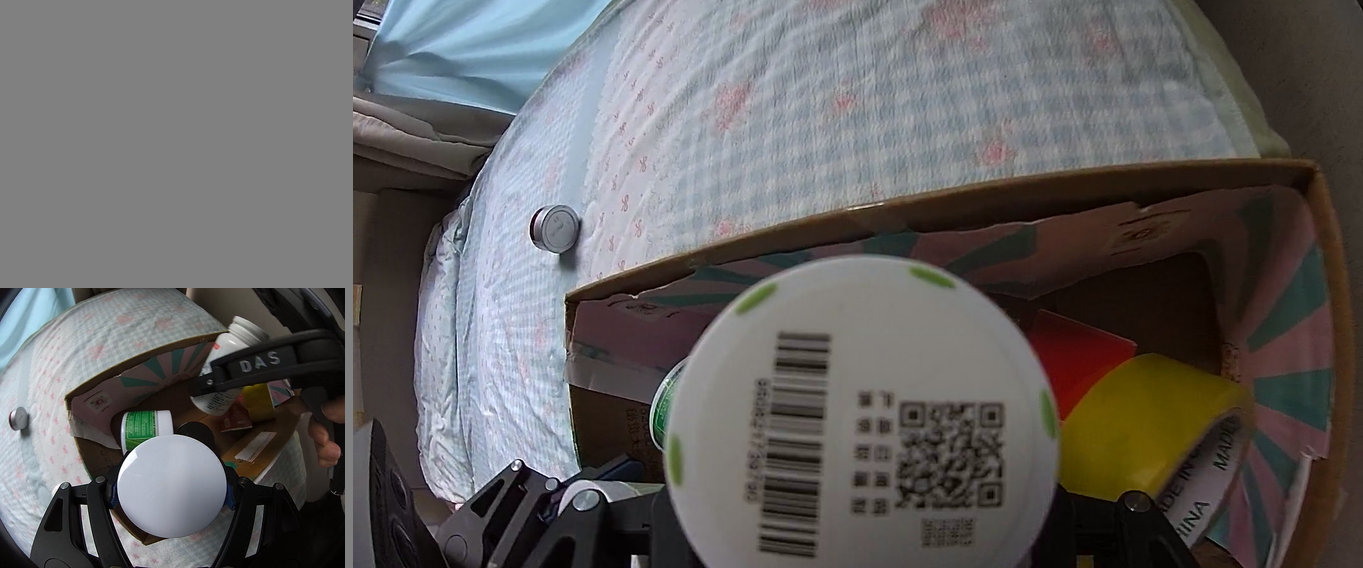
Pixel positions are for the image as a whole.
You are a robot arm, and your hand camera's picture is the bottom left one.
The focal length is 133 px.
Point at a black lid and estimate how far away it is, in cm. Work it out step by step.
Position in the image: (195, 430)
Opposite edges: (181, 424), (214, 441)
Apparent span = sqrt((214 - 181)**2 + (441 - 424)**2) = 37 px
Real span ~ 4.9 cm
Depth = focal length * real span / apparent span = 133 * 4.9 / 37 = 17.6 cm
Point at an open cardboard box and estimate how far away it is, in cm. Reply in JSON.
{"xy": [137, 359], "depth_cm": 12.6}
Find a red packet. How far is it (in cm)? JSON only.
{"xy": [235, 417], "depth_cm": 18.5}
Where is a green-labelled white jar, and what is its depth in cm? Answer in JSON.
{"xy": [146, 428], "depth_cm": 13.6}
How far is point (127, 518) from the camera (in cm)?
9.5
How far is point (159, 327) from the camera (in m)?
0.259
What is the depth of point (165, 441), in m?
0.083
